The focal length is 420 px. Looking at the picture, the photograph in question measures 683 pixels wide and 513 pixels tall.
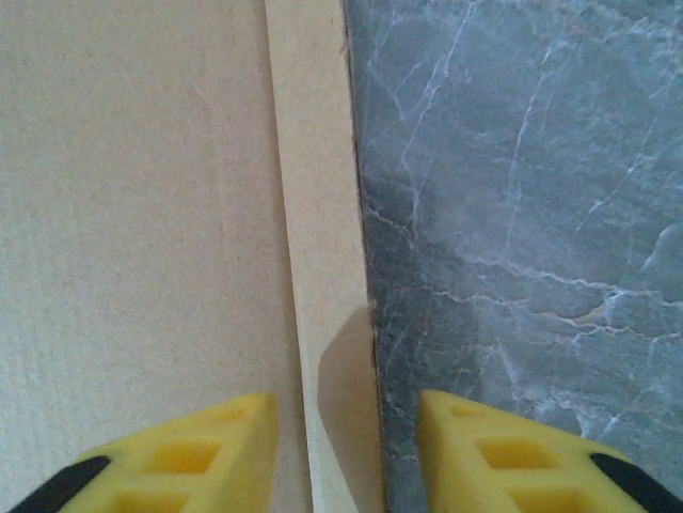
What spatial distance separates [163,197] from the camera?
0.107 m

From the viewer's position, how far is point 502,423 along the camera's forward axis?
7.4cm

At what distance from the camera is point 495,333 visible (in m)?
0.105

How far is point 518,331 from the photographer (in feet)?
0.345

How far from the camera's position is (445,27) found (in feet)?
0.330

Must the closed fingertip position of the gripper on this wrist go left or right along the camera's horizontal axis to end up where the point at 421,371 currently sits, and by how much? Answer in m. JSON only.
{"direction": "right", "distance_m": 0.019}

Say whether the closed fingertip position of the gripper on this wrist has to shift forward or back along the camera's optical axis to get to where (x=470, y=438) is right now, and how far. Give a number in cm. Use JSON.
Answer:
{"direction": "back", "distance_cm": 2.4}

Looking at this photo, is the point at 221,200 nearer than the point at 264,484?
No

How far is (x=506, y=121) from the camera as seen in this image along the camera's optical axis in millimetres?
101

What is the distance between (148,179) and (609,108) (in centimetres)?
11.6

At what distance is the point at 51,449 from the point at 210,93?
0.106 m

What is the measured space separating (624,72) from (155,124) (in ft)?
0.381

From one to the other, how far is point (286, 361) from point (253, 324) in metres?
0.013

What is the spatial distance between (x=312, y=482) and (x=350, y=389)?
0.032 meters

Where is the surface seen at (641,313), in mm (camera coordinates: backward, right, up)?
(-103, 74, -15)

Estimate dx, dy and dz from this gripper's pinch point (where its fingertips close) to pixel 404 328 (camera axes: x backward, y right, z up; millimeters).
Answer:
(-14, 15, 16)

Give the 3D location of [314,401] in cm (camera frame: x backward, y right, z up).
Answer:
(-10.0, -0.8, -3.6)

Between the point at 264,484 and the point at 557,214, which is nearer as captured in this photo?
the point at 264,484

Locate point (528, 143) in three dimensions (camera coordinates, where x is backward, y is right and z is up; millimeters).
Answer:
(-101, 45, 27)

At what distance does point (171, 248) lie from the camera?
108mm

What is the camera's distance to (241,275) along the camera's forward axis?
0.352ft

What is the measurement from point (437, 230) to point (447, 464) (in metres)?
0.054

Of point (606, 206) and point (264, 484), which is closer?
point (264, 484)

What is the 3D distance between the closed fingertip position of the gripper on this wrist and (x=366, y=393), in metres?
0.006

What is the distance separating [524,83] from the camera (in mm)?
100
